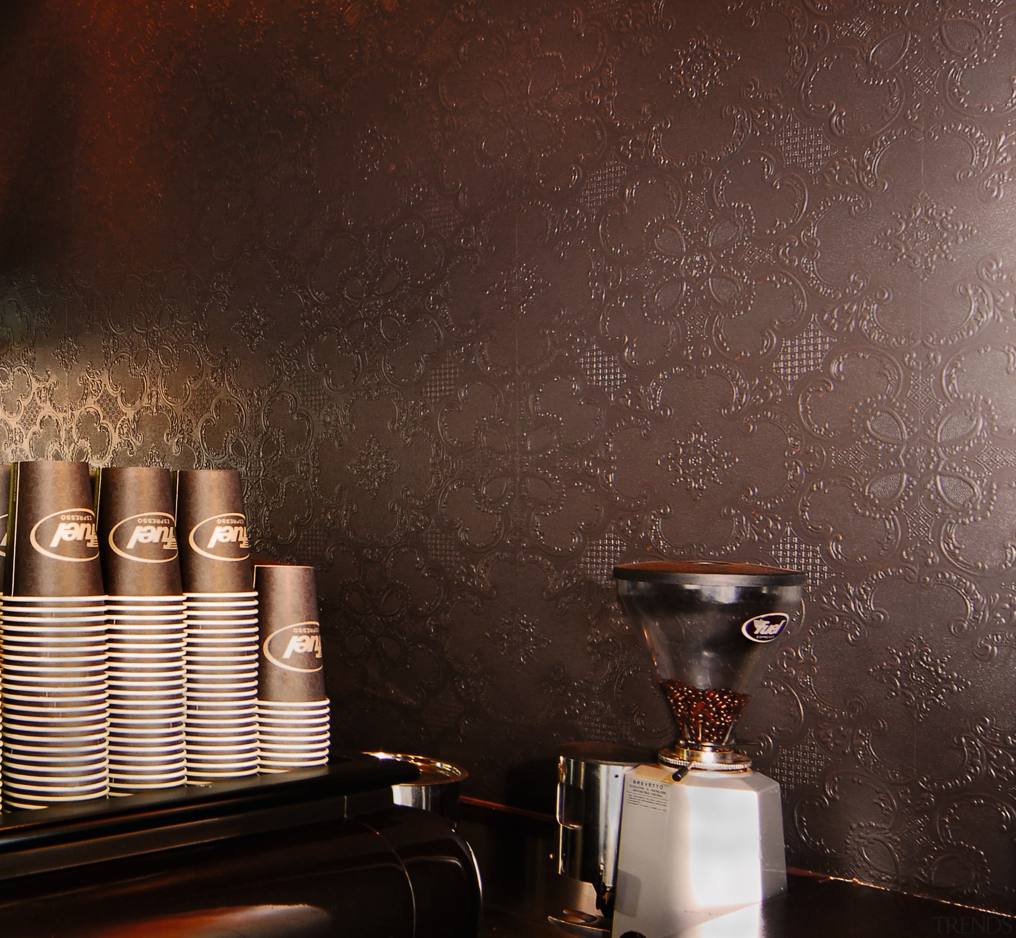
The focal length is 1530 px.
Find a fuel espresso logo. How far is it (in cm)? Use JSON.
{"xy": [66, 535], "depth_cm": 118.8}
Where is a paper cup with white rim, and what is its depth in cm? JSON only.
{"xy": [52, 531], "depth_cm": 118.4}
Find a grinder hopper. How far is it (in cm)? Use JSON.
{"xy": [707, 642], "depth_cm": 147.9}
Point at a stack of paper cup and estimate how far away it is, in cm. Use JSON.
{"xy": [142, 628], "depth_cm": 121.4}
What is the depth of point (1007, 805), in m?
1.48
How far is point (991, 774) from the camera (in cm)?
149.6
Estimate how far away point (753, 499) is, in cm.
168.3
